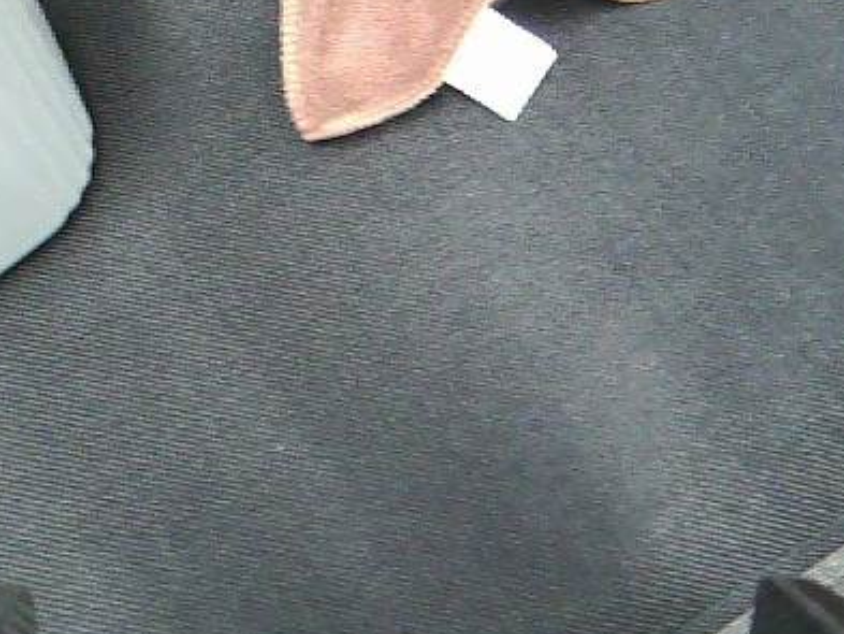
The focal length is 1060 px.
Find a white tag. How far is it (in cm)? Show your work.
Location: (503, 61)
Endpoints: (463, 41), (536, 87)
Apparent size = √((536 - 463)² + (87 - 41)²) = 86 px
Actual size ≈ 2.9 cm
Depth = focal length · actual size / apparent size = 1060 · 2.9 / 86 = 35.7 cm
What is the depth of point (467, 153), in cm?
35.1
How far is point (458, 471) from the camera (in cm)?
32.2
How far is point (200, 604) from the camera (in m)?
0.314
